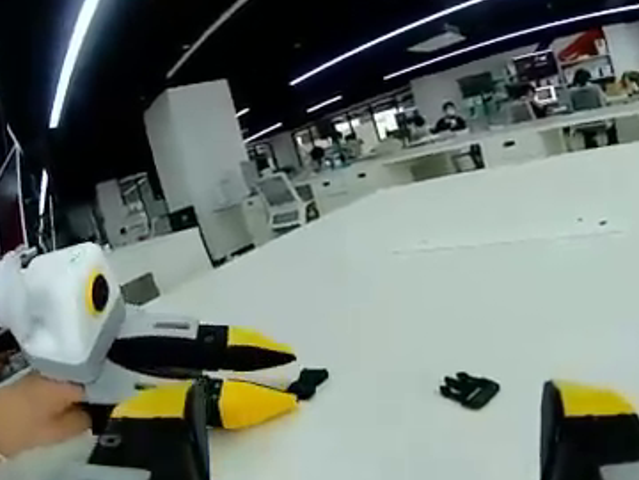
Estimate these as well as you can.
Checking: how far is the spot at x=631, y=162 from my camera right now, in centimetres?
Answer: 53
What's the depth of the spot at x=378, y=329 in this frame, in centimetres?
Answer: 30
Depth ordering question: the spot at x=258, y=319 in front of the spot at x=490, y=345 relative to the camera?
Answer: no
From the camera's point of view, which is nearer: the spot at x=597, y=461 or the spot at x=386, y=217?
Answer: spot at x=597, y=461
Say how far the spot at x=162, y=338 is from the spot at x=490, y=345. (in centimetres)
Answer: 22
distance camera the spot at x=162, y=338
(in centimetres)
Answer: 25
